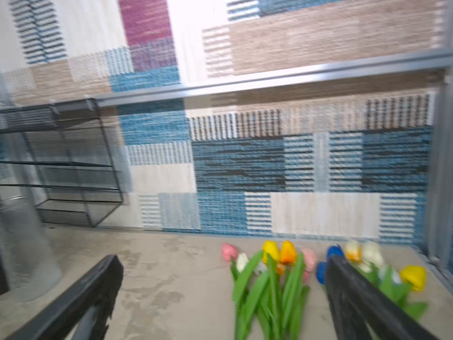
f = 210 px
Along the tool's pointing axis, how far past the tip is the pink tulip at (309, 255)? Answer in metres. 0.209 m.
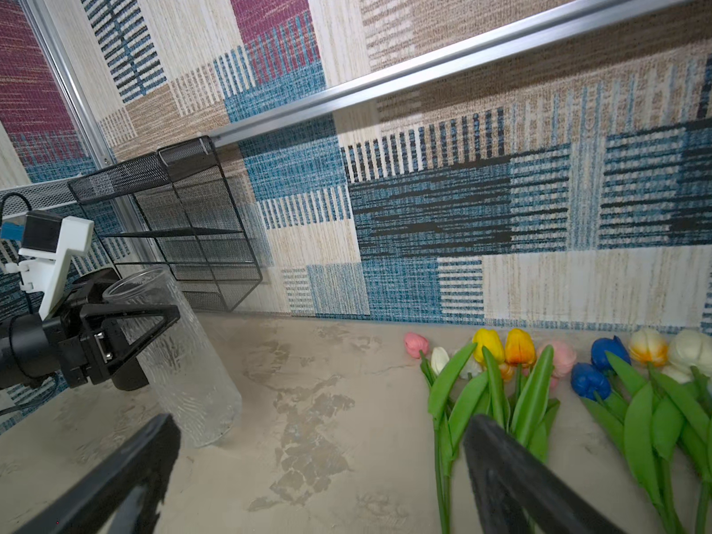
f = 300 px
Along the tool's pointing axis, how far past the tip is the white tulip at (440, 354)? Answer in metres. 0.253 m.
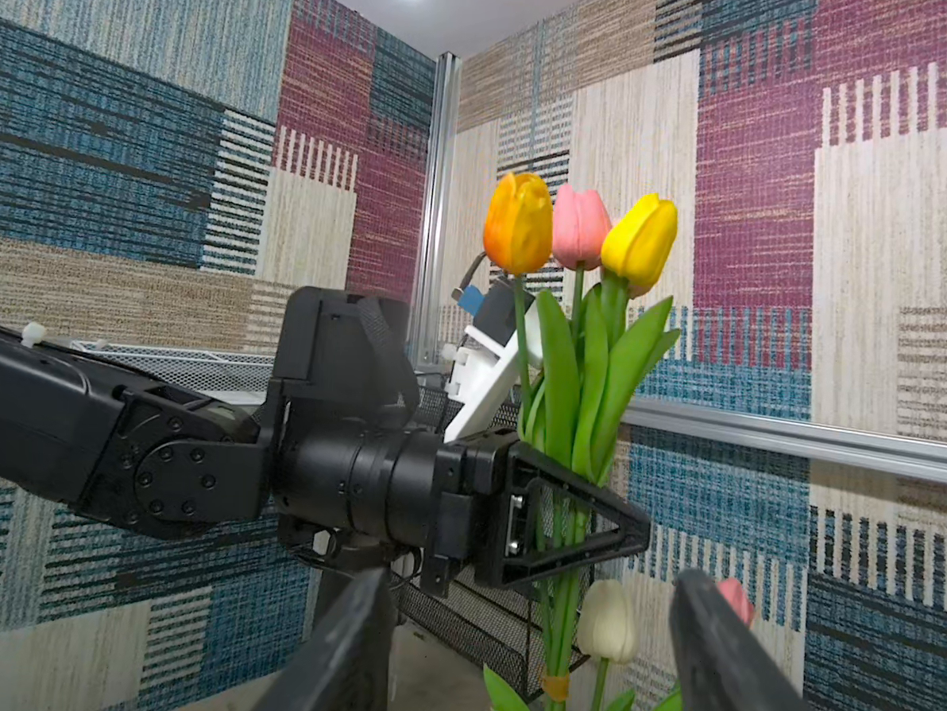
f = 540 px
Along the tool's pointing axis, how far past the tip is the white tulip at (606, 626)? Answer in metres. 0.137 m.
